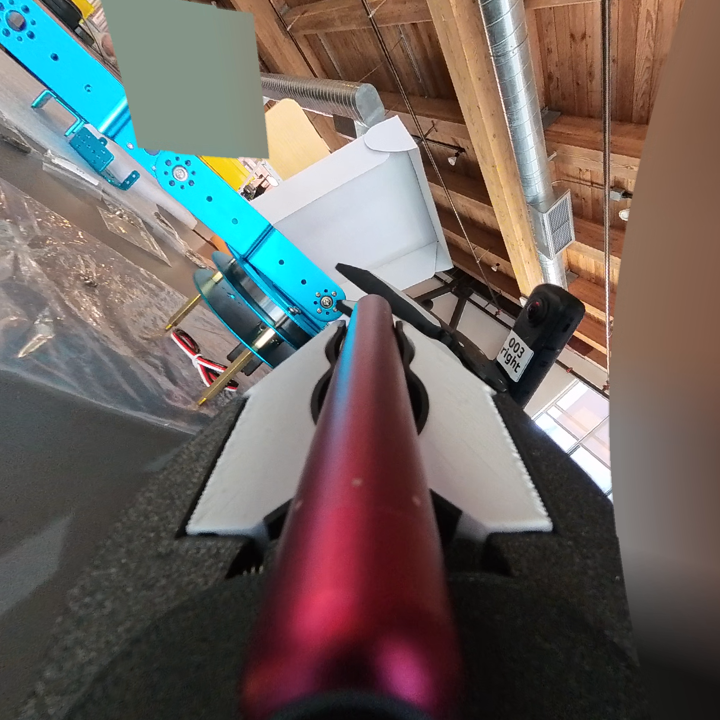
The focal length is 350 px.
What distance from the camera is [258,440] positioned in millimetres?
81

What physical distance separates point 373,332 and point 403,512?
0.07 meters

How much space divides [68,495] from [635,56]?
3.68 metres

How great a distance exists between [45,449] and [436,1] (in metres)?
3.58

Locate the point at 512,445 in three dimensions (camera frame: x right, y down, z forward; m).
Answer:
(0.035, 0.019, 0.078)

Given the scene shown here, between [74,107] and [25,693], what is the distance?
0.24m

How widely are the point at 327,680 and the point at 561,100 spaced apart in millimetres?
4222

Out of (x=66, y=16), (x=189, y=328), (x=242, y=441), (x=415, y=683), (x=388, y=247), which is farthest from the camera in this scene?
(x=66, y=16)

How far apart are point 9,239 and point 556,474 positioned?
25.8cm

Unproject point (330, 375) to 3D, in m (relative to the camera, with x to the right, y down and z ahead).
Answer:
(-0.008, 0.004, 0.101)

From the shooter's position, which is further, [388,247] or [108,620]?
[388,247]

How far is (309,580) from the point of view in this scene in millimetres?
46

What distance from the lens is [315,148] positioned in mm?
1322

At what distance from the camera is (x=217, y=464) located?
0.248 feet

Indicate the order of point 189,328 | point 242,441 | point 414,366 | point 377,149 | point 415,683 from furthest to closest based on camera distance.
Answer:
point 377,149, point 189,328, point 414,366, point 242,441, point 415,683

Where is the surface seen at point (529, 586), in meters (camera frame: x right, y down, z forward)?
(0.027, 0.035, 0.053)

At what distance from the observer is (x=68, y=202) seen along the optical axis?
27.5 cm

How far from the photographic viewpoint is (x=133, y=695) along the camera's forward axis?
43mm

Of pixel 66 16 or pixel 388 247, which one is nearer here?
pixel 388 247

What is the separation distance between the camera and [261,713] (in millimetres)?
41

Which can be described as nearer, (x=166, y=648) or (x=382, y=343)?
(x=166, y=648)

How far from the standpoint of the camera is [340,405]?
0.08m

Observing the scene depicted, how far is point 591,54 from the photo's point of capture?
2533 mm
